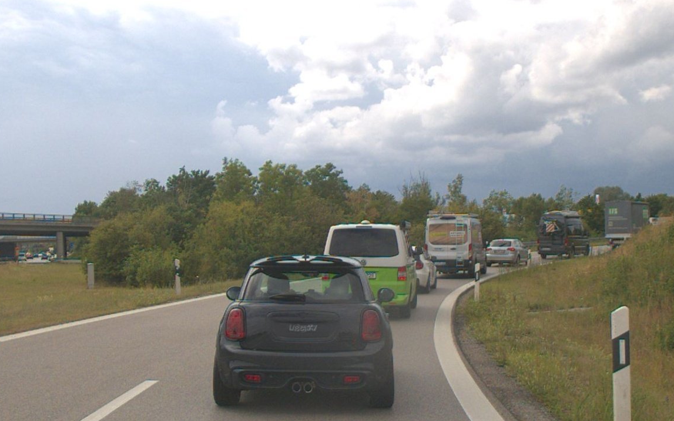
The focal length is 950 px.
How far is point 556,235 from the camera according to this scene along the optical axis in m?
60.1

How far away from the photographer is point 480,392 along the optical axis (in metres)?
10.1

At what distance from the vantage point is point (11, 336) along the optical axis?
15572 millimetres

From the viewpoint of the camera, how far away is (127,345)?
47.3ft

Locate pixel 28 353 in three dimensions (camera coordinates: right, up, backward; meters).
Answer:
(-4.33, -1.92, -13.08)

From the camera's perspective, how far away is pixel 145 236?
184 feet

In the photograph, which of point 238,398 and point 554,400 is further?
point 554,400

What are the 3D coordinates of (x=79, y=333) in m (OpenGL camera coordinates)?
(-4.46, -2.03, -16.16)

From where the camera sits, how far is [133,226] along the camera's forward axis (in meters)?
55.5

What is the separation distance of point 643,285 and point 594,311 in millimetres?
1527

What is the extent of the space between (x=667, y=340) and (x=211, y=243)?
120 ft

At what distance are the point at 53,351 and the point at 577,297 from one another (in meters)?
14.9

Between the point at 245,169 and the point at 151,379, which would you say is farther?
the point at 245,169

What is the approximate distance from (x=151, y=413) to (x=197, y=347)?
5665 mm

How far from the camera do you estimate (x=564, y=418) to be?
882 cm

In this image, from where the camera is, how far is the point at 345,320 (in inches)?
341

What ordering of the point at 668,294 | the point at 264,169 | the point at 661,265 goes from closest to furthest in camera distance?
the point at 668,294 < the point at 661,265 < the point at 264,169

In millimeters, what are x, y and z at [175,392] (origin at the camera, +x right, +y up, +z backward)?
(-1699, -1819, -9842)

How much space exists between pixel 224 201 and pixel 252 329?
58.8 m

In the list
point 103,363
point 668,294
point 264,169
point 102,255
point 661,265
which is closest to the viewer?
point 103,363

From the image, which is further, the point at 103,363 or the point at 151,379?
the point at 103,363

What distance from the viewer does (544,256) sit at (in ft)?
163

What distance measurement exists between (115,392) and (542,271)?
36828mm
